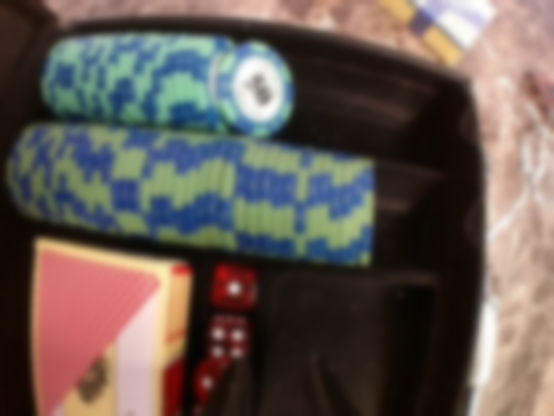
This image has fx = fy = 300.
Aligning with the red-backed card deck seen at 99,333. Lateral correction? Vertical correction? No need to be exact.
60 mm left, 14 mm up.
